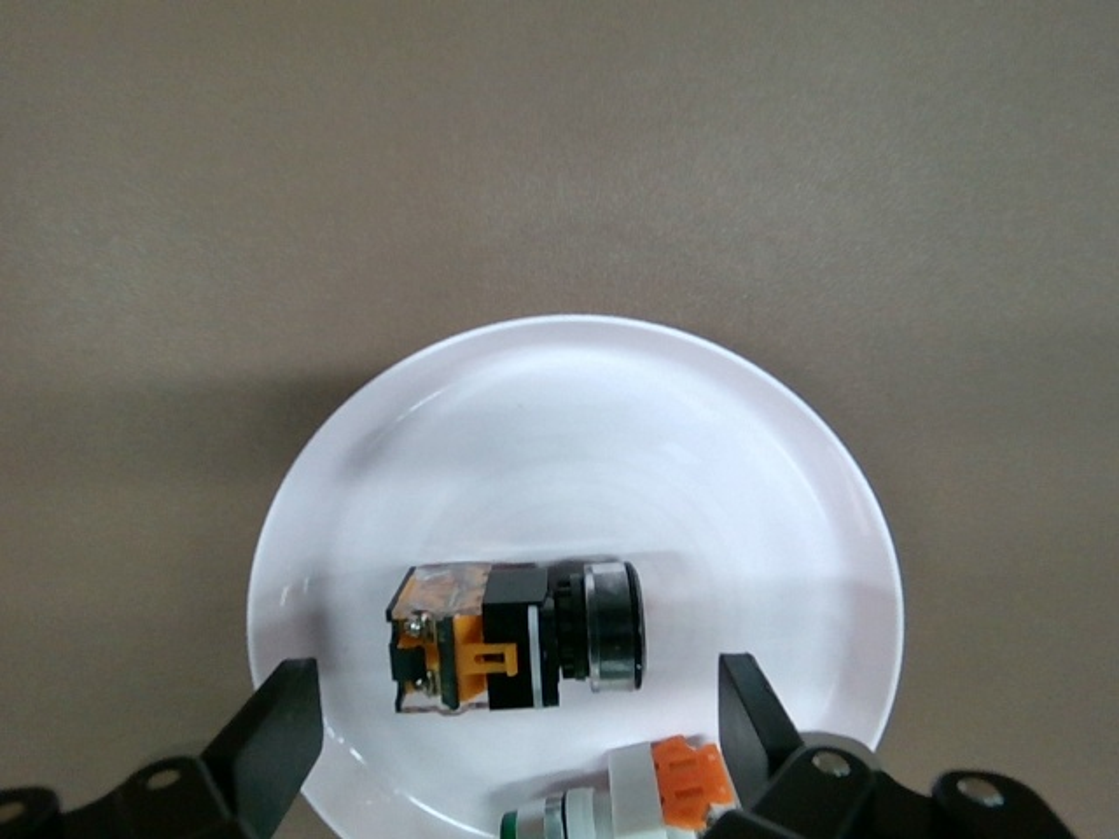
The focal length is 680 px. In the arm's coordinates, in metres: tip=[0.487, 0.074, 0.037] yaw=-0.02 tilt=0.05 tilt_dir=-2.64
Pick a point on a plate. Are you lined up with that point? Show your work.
Plate: pixel (565, 436)
Going straight down, the gripper lands at: (521, 654)
Error right in the image: about 0.011 m
Error up in the image: about 0.050 m
Image right, in the arm's axes = (cos(yaw), sin(yaw)) = (cos(-0.02), sin(-0.02)) = (1.000, -0.020)
Image up, in the arm's axes = (-sin(yaw), cos(yaw)) = (0.020, 1.000)
Move = error right * image right + error up * image up = 0.011 * (1.000, -0.020) + 0.050 * (0.020, 1.000) = (0.012, 0.050) m
Target = tip + move = (0.487, 0.074) + (0.012, 0.050) = (0.499, 0.124) m
Distance to move = sqrt(0.012^2 + 0.050^2) = 0.051 m
Lined up (within 0.02 m)? 0.051 >= 0.02, so no
